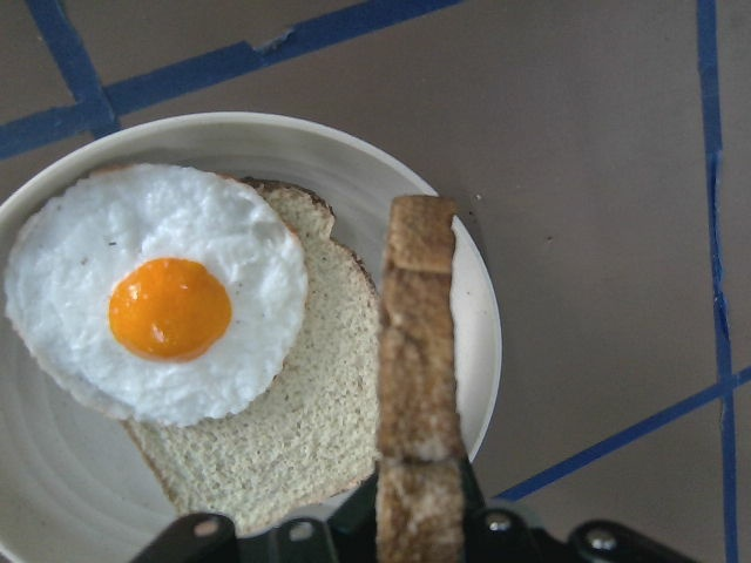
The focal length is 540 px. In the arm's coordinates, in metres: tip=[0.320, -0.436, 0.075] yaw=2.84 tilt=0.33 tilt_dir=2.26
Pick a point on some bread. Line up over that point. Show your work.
Bread: at (420, 446)
Going straight down, the gripper lands at: (367, 391)
Gap right in the image: about -0.012 m, ignoring height (the point only appears right of the landing spot because of the viewpoint)
Gap up in the image: about 0.034 m, ignoring height (the point only appears below the landing spot because of the viewpoint)
Image right, in the arm's axes = (cos(yaw), sin(yaw)) = (cos(2.84), sin(2.84)) = (-0.955, 0.297)
Image up, in the arm's axes = (-sin(yaw), cos(yaw)) = (-0.297, -0.955)
Move = gap right * image right + gap up * image up = -0.012 * (-0.955, 0.297) + 0.034 * (-0.297, -0.955) = (0.001, -0.036) m
Goal = tip + move = (0.320, -0.436) + (0.001, -0.036) = (0.321, -0.472) m
Length of the move = sqrt(0.001^2 + (-0.036)^2) = 0.036 m
Already lined up (within 0.02 m)? 0.036 >= 0.02, so no
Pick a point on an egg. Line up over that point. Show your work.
Egg: at (157, 278)
Going straight down, the gripper lands at: (367, 391)
Gap right in the image: about -0.070 m
Gap up in the image: about 0.056 m
Image right, in the arm's axes = (cos(yaw), sin(yaw)) = (cos(2.84), sin(2.84)) = (-0.955, 0.297)
Image up, in the arm's axes = (-sin(yaw), cos(yaw)) = (-0.297, -0.955)
Move = gap right * image right + gap up * image up = -0.070 * (-0.955, 0.297) + 0.056 * (-0.297, -0.955) = (0.050, -0.074) m
Goal = tip + move = (0.320, -0.436) + (0.050, -0.074) = (0.370, -0.510) m
Length of the move = sqrt(0.050^2 + (-0.074)^2) = 0.089 m
Already lined up (within 0.02 m)? 0.089 >= 0.02, so no
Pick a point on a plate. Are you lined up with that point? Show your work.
Plate: at (82, 499)
Going straight down, the gripper lands at: (367, 391)
Gap right in the image: about -0.110 m
Gap up in the image: about -0.035 m
Image right, in the arm's axes = (cos(yaw), sin(yaw)) = (cos(2.84), sin(2.84)) = (-0.955, 0.297)
Image up, in the arm's axes = (-sin(yaw), cos(yaw)) = (-0.297, -0.955)
Move = gap right * image right + gap up * image up = -0.110 * (-0.955, 0.297) + (-0.035) * (-0.297, -0.955) = (0.115, 0.001) m
Goal = tip + move = (0.320, -0.436) + (0.115, 0.001) = (0.435, -0.435) m
Length of the move = sqrt(0.115^2 + 0.001^2) = 0.115 m
Lined up (within 0.02 m)? 0.115 >= 0.02, so no
